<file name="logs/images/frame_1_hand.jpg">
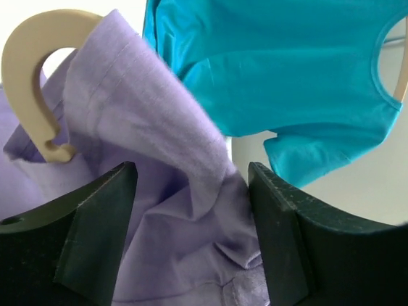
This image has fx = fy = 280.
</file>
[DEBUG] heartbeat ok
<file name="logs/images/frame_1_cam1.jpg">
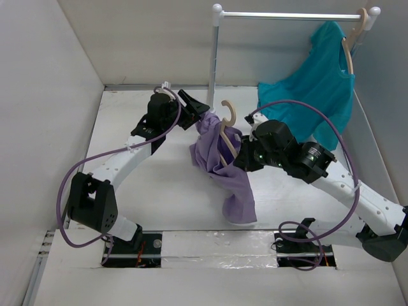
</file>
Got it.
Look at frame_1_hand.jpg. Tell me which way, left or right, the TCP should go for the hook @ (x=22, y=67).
left
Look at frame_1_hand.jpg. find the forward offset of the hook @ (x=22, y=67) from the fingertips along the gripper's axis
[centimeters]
1.8
